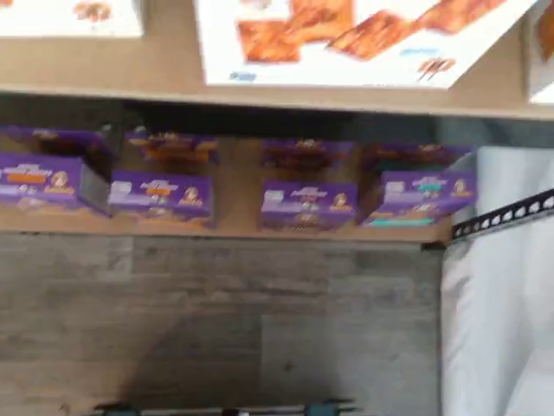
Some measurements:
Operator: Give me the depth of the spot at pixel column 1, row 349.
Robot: It's 95.5 cm away.
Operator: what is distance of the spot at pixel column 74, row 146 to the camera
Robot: Depth: 84.2 cm.
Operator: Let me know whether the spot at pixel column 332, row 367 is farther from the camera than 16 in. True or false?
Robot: True
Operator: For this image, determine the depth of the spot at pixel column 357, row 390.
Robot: Roughly 98.6 cm.
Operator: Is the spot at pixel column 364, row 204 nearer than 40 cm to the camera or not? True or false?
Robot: False
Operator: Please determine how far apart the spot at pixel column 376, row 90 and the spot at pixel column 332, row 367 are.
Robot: About 77.5 cm apart.
